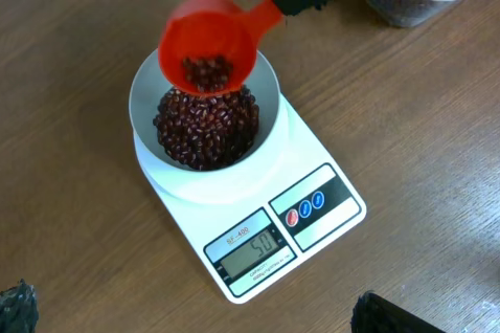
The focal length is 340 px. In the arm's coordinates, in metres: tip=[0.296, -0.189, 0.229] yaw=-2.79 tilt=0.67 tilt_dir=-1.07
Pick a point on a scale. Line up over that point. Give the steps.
Scale: pixel (315, 214)
Where the gripper would land: (226, 276)
Error right in the image ≈ 0.081 m
Error up in the image ≈ 0.056 m
Image right, in the arm's axes = (cos(yaw), sin(yaw)) = (cos(-2.79), sin(-2.79)) = (-0.939, -0.344)
Image up, in the arm's axes = (-sin(yaw), cos(yaw)) = (0.344, -0.939)
Move = error right · image right + error up · image up = 0.081 · (-0.939, -0.344) + 0.056 · (0.344, -0.939) = (-0.057, -0.080) m
New position = tip + move = (0.296, -0.189) + (-0.057, -0.080) = (0.239, -0.269) m
Distance to move = √((-0.057)² + (-0.080)²) = 0.098 m
Lined up before the move (within 0.02 m)? 0.098 ≥ 0.02, so no
